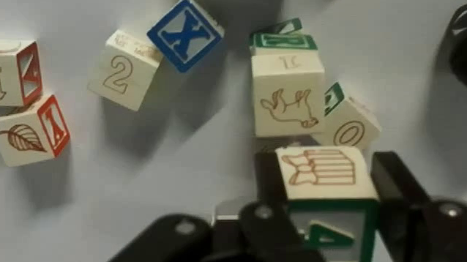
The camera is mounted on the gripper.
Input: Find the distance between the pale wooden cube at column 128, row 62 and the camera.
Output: 0.283 metres
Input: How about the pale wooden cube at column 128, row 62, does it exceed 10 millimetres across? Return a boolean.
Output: True
